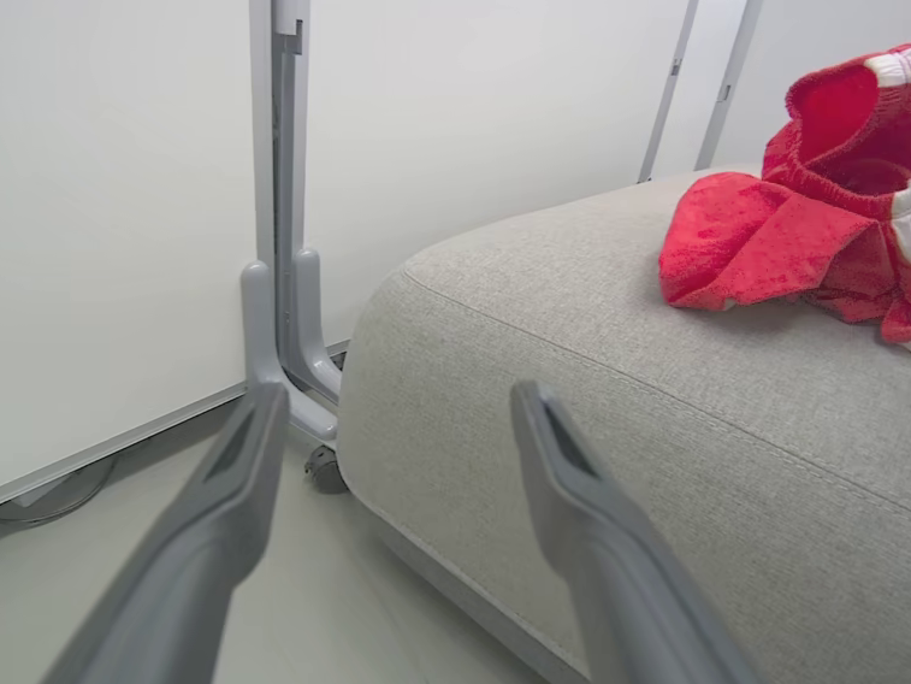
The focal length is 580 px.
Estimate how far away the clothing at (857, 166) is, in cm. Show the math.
Real size ≈ 15.3 cm
Edges: (828, 309), (880, 54)
Size in the image = √((880 - 828)² + (309 - 54)²) = 260 px
Distance from the camera = focal length · real size / size in the image = 580 · 15.3 / 260 = 34.1 cm
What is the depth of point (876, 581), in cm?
27.1
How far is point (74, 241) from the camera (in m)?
0.527
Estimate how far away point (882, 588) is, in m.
0.270
